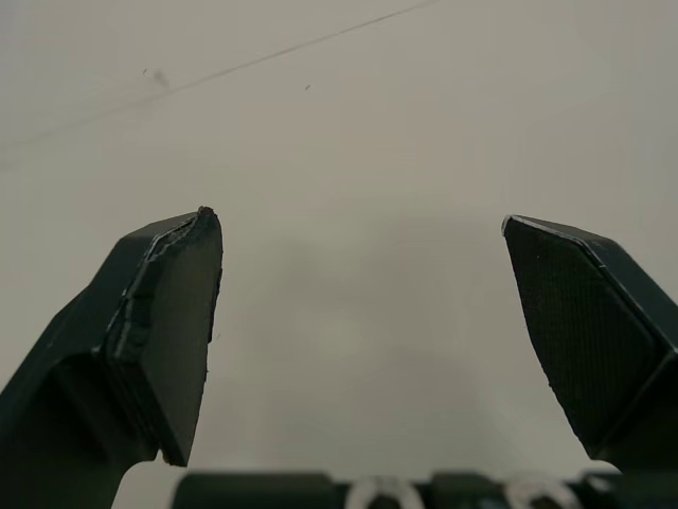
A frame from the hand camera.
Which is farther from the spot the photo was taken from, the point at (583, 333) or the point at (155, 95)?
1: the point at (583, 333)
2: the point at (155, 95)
2
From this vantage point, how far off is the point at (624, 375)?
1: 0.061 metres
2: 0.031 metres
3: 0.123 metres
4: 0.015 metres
1
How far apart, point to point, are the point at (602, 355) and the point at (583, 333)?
0.005 metres
